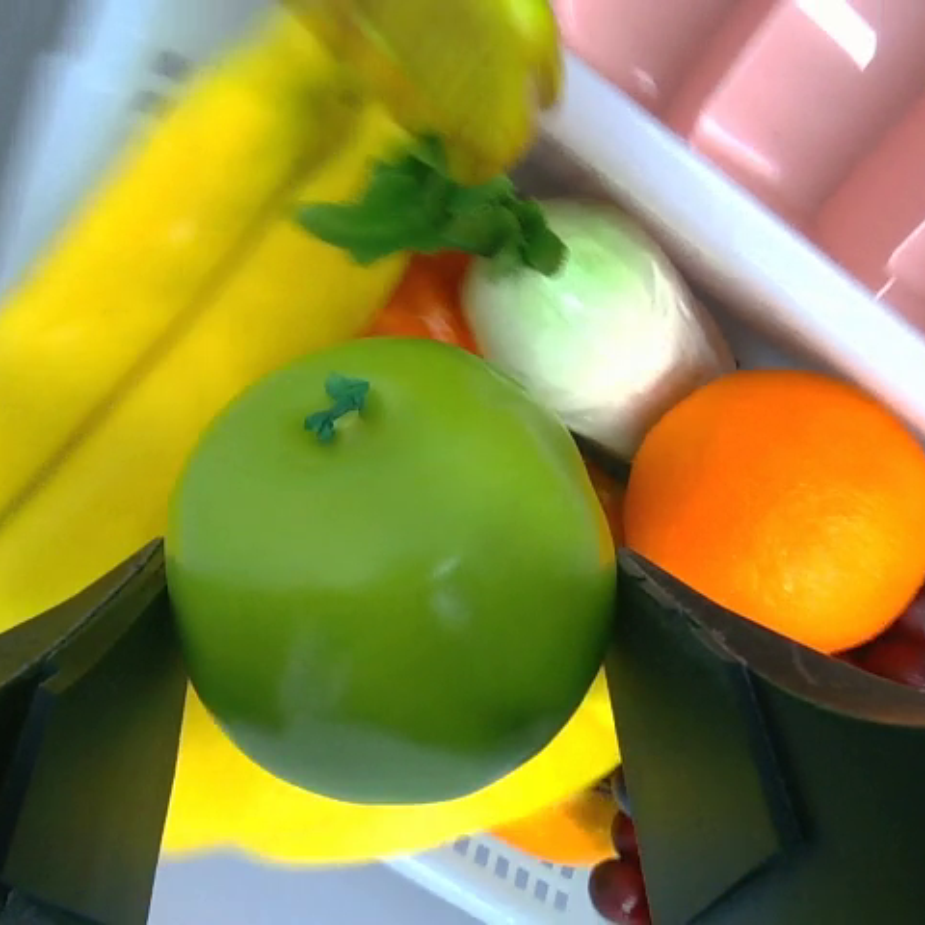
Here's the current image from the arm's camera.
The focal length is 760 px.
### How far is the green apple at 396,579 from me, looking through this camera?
roughly 4.2 in

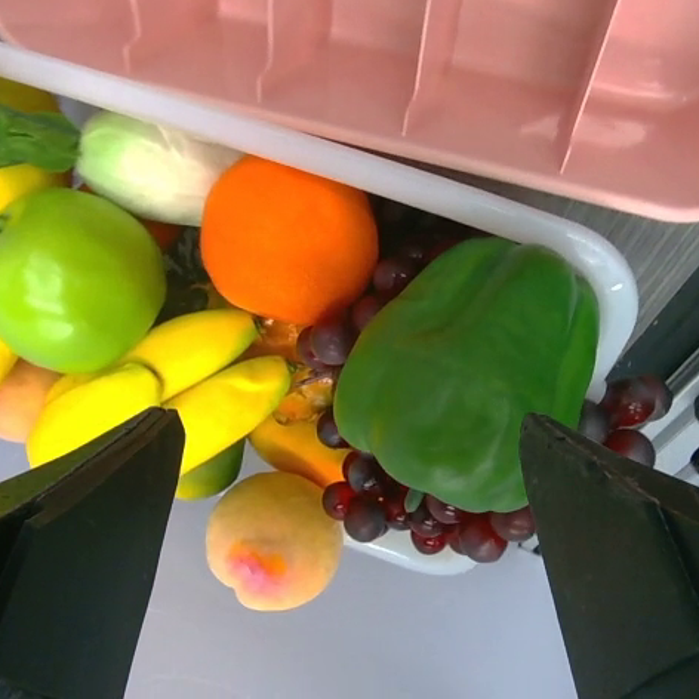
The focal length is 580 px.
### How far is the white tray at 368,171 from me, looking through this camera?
roughly 7.9 in

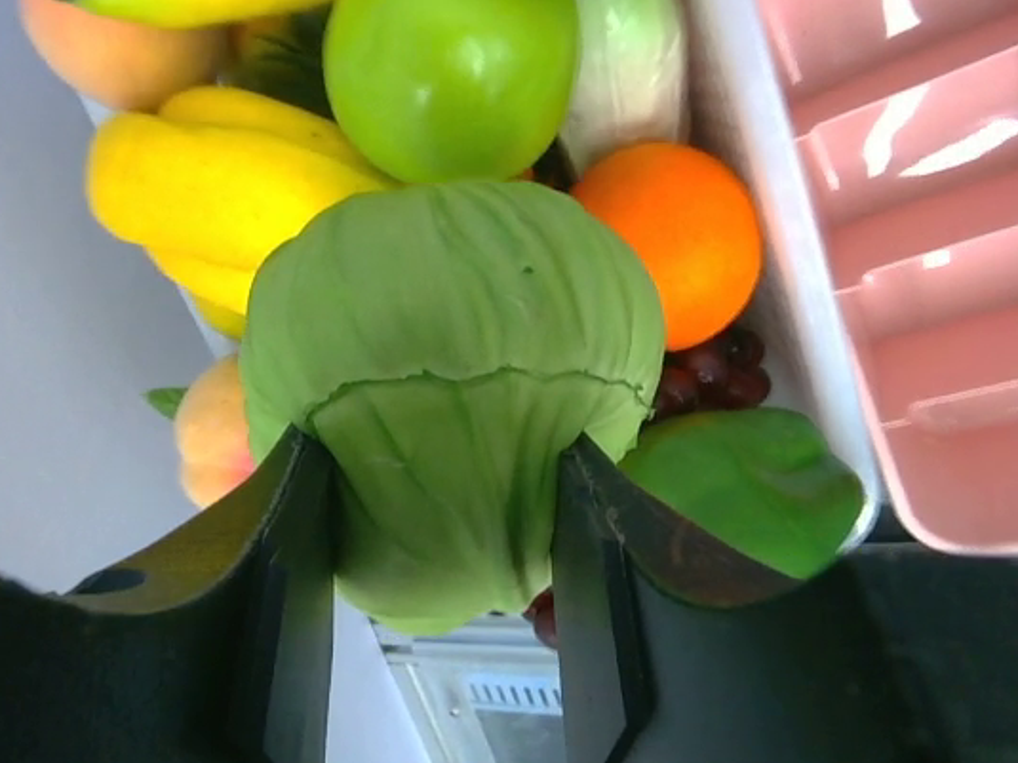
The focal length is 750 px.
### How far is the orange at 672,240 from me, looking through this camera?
roughly 9.7 in

